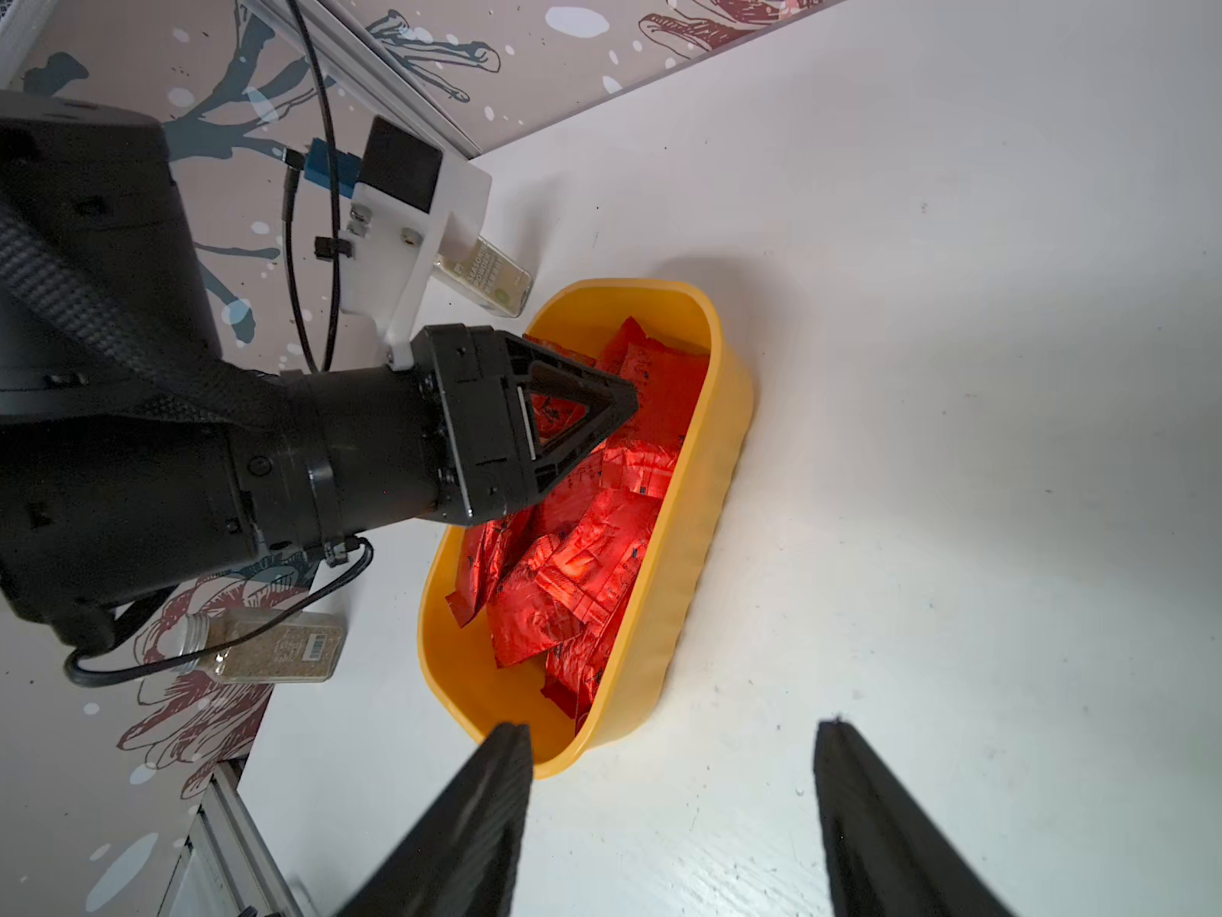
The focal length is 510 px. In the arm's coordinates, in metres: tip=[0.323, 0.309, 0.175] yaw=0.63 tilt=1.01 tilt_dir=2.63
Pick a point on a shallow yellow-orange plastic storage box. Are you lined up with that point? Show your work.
Shallow yellow-orange plastic storage box: at (489, 695)
Spot straight below the gripper: (878, 721)
Gap right in the picture ≈ -0.204 m
Gap up in the picture ≈ 0.007 m
Picture right, in the arm's axes = (cos(yaw), sin(yaw)) = (cos(0.63), sin(0.63)) = (0.808, 0.589)
Picture up, in the arm's axes = (-sin(yaw), cos(yaw)) = (-0.589, 0.808)
Move = gap right × picture right + gap up × picture up = -0.204 × (0.808, 0.589) + 0.007 × (-0.589, 0.808) = (-0.169, -0.114) m
Target = tip + move = (0.323, 0.309) + (-0.169, -0.114) = (0.154, 0.195) m
Length of the move = √((-0.169)² + (-0.114)²) = 0.204 m
Lined up (within 0.02 m)? 0.204 ≥ 0.02, so no
